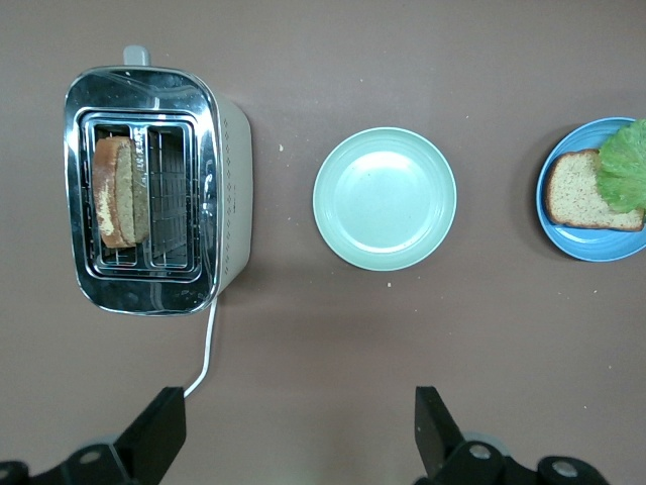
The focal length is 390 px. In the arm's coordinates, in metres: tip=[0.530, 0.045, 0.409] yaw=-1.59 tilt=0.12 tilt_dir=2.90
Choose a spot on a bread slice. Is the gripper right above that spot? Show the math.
Bread slice: at (119, 192)
Spot straight below the gripper: (326, 233)
Offset right in the picture ≈ -0.180 m
Offset up in the picture ≈ 0.075 m
Picture right, in the arm's axes = (cos(yaw), sin(yaw)) = (cos(-1.59), sin(-1.59)) = (-0.019, -1.000)
Picture up, in the arm's axes = (-sin(yaw), cos(yaw)) = (1.000, -0.019)
Move = offset right × picture right + offset up × picture up = -0.180 × (-0.019, -1.000) + 0.075 × (1.000, -0.019) = (0.078, 0.179) m
Target = tip + move = (0.530, 0.045) + (0.078, 0.179) = (0.608, 0.224) m
Distance to move = √(0.078² + 0.179²) = 0.195 m
Lined up (within 0.02 m)? 0.195 ≥ 0.02, so no
